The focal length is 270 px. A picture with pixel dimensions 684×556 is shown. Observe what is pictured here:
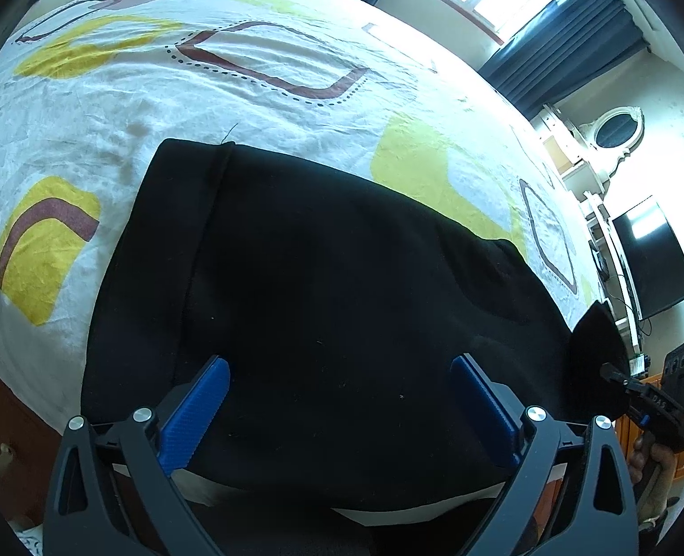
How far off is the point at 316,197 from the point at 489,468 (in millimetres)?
197

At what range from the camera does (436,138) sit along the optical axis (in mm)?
306

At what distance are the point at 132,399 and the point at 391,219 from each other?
6.19 inches

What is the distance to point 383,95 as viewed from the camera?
29.6 cm

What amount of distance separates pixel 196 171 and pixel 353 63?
0.33 m

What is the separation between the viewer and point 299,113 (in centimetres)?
20.4

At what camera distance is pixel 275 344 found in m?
0.11

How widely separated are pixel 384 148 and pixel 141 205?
0.21 meters

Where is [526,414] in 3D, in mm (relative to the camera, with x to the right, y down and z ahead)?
(55, 40, 61)

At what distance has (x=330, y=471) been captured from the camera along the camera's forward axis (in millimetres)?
97

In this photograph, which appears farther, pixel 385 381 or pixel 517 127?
pixel 517 127

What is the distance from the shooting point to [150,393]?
0.08 metres

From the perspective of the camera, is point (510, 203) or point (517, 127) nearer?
point (510, 203)

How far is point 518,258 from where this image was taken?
0.24 m

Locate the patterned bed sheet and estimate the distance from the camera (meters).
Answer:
[234, 94], 0.180 meters

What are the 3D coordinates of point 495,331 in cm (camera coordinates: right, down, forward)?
(11.8, 4.1, 18.4)

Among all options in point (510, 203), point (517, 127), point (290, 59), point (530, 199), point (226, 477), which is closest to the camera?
point (226, 477)

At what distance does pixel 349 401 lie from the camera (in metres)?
0.11

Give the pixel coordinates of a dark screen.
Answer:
(653, 258)
